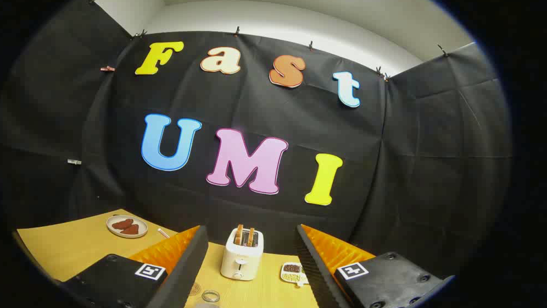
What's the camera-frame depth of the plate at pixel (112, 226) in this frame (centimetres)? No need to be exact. 49 cm
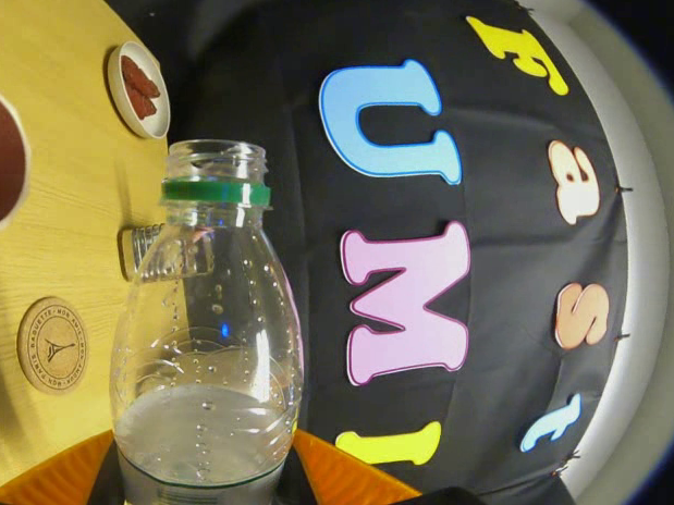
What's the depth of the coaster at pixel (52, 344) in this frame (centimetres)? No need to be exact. 21 cm
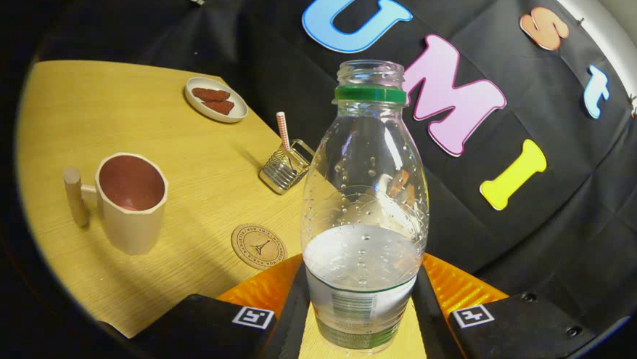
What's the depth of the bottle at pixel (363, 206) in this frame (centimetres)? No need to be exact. 9 cm
